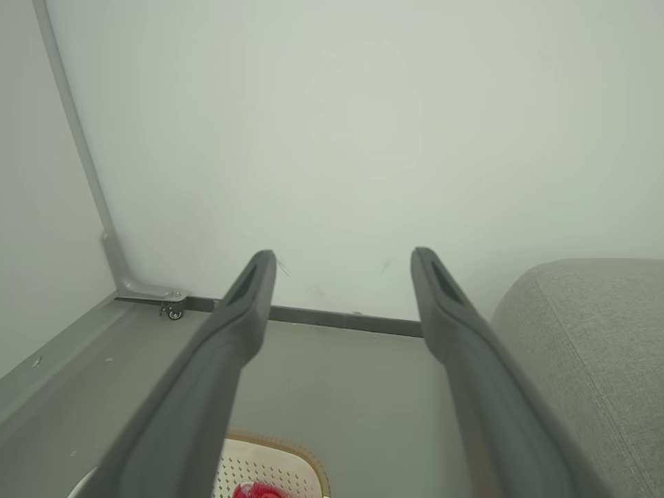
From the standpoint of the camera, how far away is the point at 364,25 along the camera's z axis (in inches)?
24.36

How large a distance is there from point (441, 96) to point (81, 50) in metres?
0.80

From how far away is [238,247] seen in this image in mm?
893

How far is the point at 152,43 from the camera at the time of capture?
728mm

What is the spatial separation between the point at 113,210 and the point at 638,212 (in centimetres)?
122.2

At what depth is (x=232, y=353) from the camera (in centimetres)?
7.6

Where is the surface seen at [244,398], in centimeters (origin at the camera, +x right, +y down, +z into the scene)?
(-19.3, 33.2, 72.6)

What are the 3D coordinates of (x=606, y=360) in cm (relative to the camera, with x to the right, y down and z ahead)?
(27.0, 10.9, 32.2)

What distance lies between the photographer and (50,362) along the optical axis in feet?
2.57

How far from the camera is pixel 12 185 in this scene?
0.72 m

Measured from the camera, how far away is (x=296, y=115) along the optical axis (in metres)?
0.72

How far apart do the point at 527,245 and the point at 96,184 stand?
1074mm

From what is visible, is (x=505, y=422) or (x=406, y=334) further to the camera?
(x=406, y=334)

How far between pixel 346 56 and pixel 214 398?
696mm

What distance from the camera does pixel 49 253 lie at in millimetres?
794

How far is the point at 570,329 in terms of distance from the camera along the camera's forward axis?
0.38 meters

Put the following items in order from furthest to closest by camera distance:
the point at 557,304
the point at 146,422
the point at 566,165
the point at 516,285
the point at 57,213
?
1. the point at 57,213
2. the point at 566,165
3. the point at 516,285
4. the point at 557,304
5. the point at 146,422

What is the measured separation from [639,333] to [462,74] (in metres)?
0.48

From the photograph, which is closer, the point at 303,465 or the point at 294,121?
the point at 303,465

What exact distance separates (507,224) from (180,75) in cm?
75.2

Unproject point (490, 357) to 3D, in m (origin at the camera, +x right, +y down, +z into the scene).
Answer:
(0.033, 0.023, 0.069)

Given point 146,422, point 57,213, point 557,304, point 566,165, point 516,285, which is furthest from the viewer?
point 57,213

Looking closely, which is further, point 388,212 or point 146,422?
point 388,212
